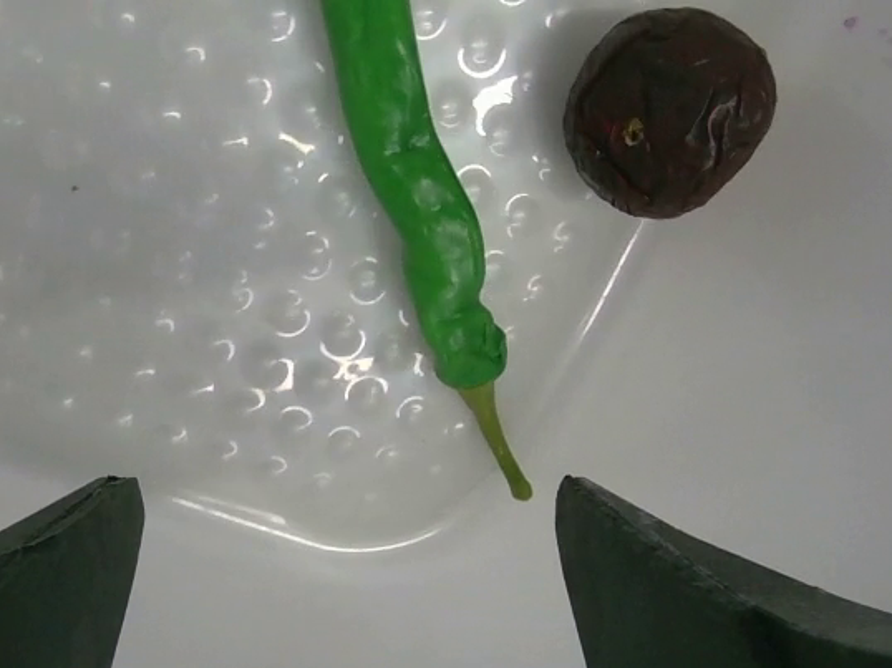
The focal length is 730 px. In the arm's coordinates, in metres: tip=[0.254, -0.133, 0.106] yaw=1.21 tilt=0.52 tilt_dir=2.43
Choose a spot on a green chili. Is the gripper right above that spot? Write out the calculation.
Green chili: at (410, 174)
Where the gripper would land: (293, 357)
Offset right in the image: about 0.031 m
Offset up in the image: about 0.056 m
Image right, in the arm's axes = (cos(yaw), sin(yaw)) = (cos(1.21), sin(1.21)) = (0.353, 0.936)
Image up, in the arm's axes = (-sin(yaw), cos(yaw)) = (-0.936, 0.353)
Move = offset right * image right + offset up * image up = 0.031 * (0.353, 0.936) + 0.056 * (-0.936, 0.353) = (-0.041, 0.049) m
New position = tip + move = (0.254, -0.133) + (-0.041, 0.049) = (0.213, -0.084) m
Length of the move = sqrt((-0.041)^2 + 0.049^2) = 0.064 m
Lined up (within 0.02 m)? 0.064 >= 0.02, so no
